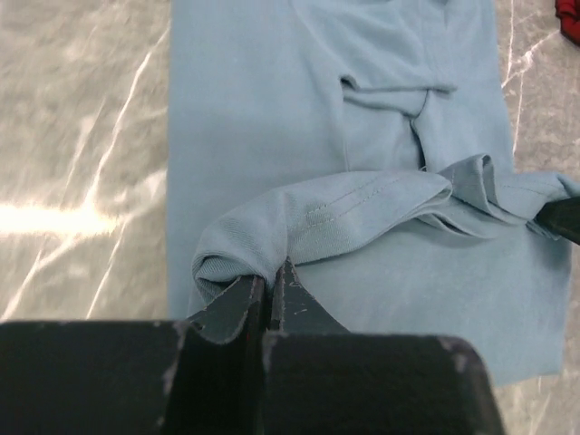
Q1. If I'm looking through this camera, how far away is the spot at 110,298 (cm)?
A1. 17.0

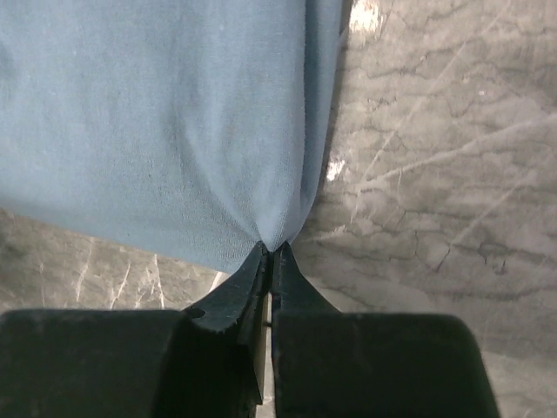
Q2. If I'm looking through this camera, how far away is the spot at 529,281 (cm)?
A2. 11.7

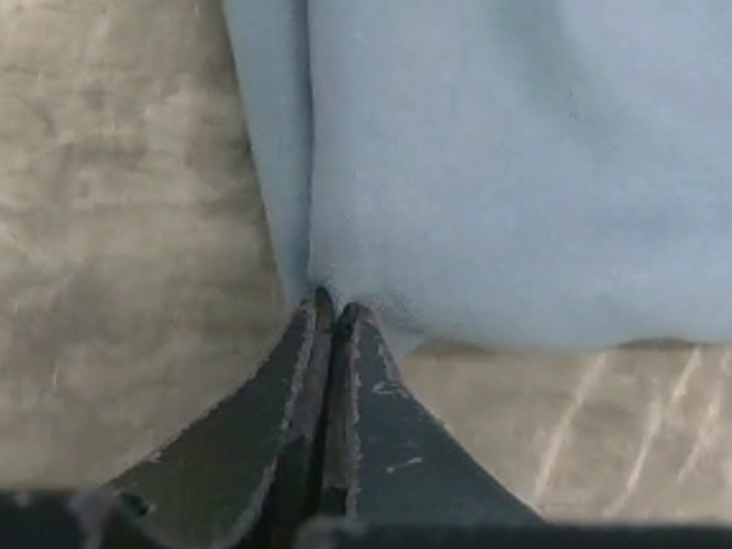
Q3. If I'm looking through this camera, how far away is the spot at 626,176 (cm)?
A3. 21.6

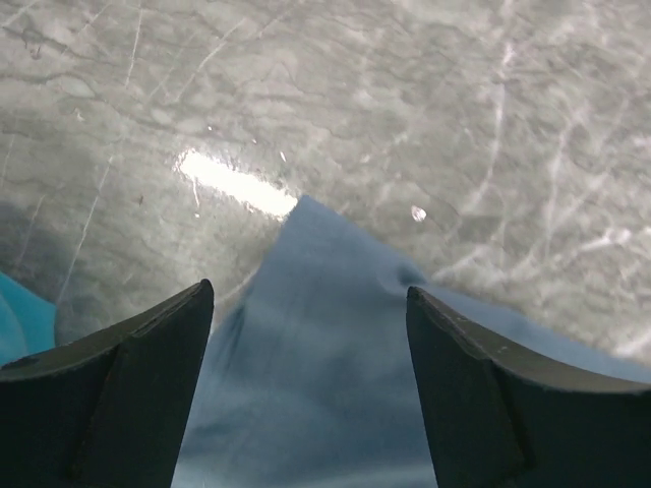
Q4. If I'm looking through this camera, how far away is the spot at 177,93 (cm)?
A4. 18.0

